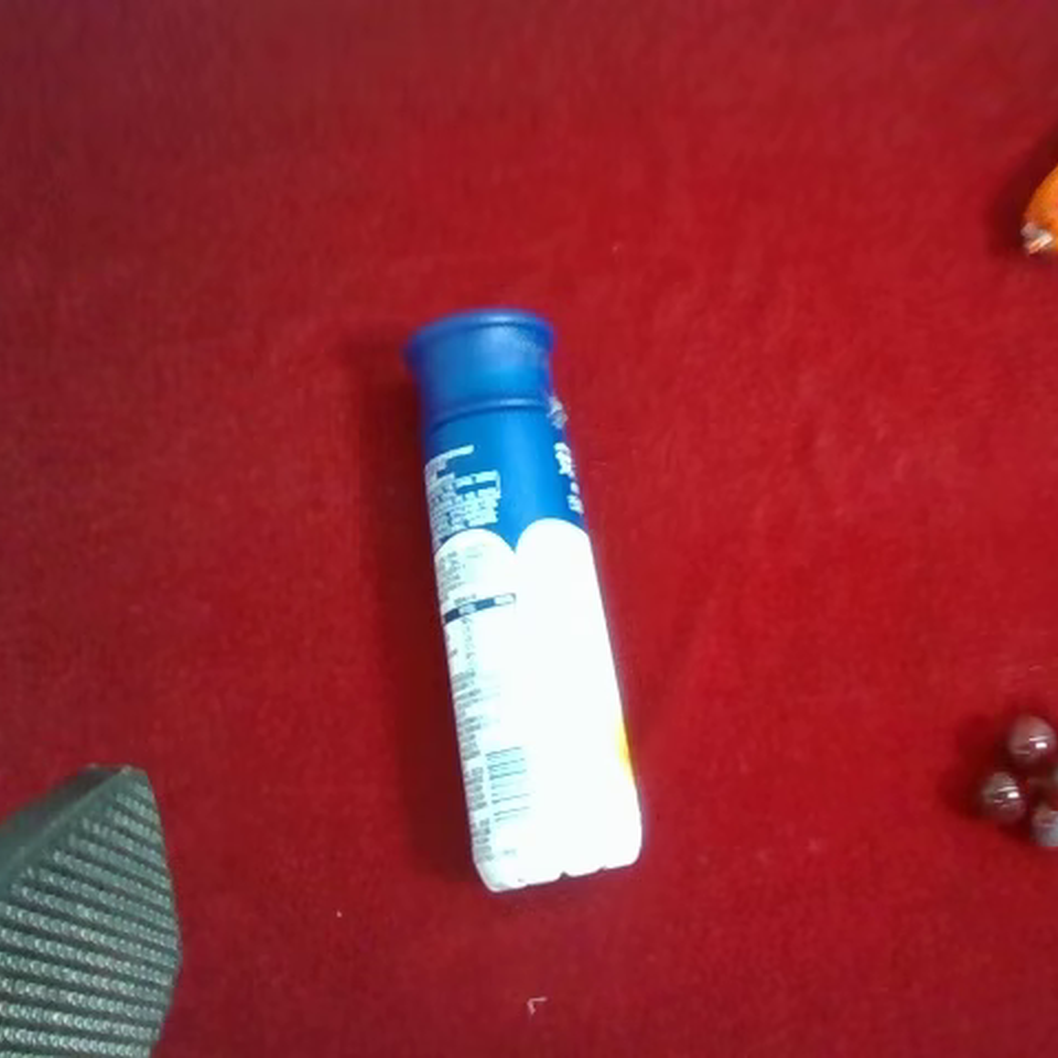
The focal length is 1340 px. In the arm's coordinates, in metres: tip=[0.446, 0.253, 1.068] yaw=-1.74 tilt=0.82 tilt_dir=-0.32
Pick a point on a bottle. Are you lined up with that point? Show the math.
Bottle: at (552, 794)
Spot straight below the gripper: (537, 1025)
Offset right in the image ≈ 0.000 m
Offset up in the image ≈ 0.059 m
Image right, in the arm's axes = (cos(yaw), sin(yaw)) = (cos(-1.74), sin(-1.74)) = (-0.168, -0.986)
Image up, in the arm's axes = (-sin(yaw), cos(yaw)) = (0.986, -0.168)
Move = offset right · image right + offset up · image up = 0.000 · (-0.168, -0.986) + 0.059 · (0.986, -0.168) = (0.058, -0.010) m
Target = tip + move = (0.446, 0.253) + (0.058, -0.010) = (0.504, 0.243) m
Length of the move = √(0.058² + (-0.010)²) = 0.059 m
Lined up (within 0.02 m)? 0.059 ≥ 0.02, so no
